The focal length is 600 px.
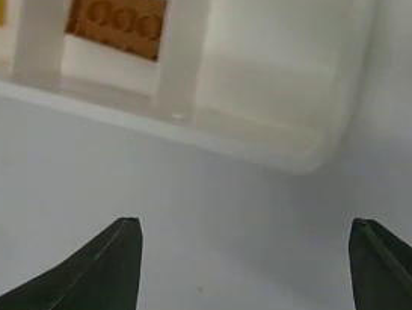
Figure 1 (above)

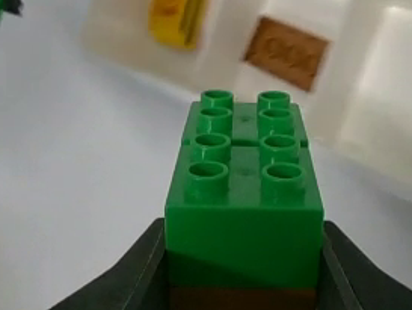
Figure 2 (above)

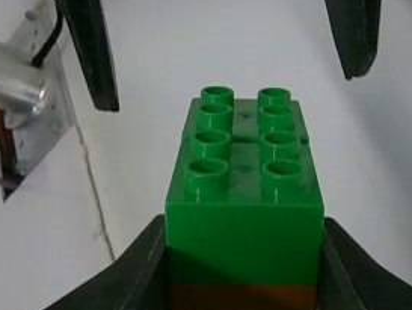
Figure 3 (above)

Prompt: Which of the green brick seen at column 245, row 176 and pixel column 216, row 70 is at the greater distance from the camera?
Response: pixel column 216, row 70

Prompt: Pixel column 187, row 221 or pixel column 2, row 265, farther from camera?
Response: pixel column 2, row 265

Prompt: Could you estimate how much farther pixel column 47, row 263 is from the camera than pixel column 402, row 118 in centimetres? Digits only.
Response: 21.1

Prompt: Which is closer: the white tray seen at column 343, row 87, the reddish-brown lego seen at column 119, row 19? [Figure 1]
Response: white tray

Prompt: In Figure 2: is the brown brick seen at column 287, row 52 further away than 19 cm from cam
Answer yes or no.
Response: yes

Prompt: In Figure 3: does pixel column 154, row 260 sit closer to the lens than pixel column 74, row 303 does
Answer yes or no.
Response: no

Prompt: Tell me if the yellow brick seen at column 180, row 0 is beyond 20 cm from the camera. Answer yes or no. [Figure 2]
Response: yes

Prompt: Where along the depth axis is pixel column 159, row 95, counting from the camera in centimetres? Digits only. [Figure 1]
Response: 27.5

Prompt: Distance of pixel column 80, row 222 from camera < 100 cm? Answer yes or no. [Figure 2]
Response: yes

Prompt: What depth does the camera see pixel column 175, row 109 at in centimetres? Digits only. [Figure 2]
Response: 42.3

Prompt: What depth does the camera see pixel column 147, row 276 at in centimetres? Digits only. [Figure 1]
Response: 32.5

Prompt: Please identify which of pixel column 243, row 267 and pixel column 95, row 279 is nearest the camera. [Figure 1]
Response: pixel column 95, row 279

